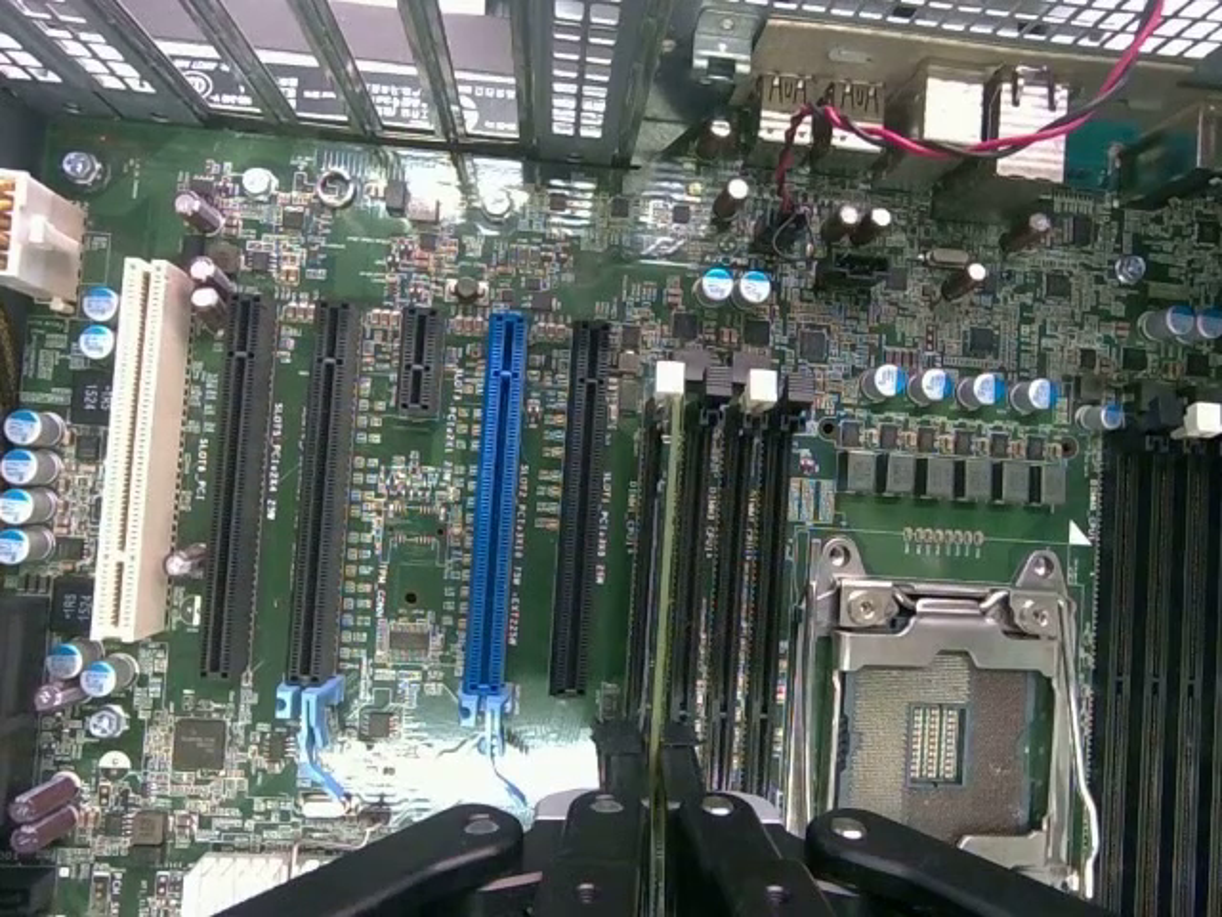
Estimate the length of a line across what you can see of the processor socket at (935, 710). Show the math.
Actual size ≈ 7.6 cm
Opposite edges: (794, 701), (1080, 720)
Size in pixels = √((1080 − 794)² + (720 − 701)²) = 287 px
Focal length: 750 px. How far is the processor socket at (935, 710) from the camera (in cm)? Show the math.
Depth = focal length × actual size / size in pixels = 750 × 7.6 / 287 = 19.9 cm
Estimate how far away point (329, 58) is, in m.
0.154
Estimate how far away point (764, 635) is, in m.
0.190
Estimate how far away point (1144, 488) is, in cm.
20.0
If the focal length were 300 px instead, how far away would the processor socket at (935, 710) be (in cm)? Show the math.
Depth = focal length × actual size / size in pixels = 300 × 7.6 / 287 = 7.9 cm
